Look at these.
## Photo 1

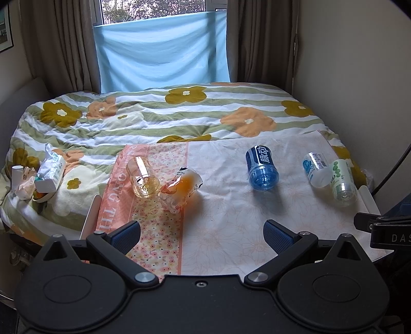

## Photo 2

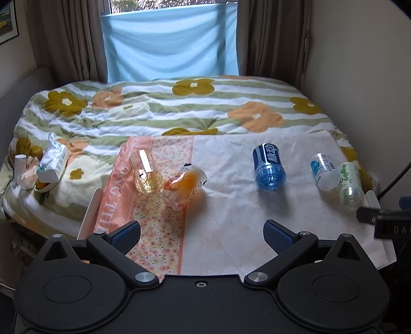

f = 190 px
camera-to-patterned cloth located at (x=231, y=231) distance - 33.9 cm
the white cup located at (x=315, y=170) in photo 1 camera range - 38.3 cm
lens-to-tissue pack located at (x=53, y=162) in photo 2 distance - 59.5 cm
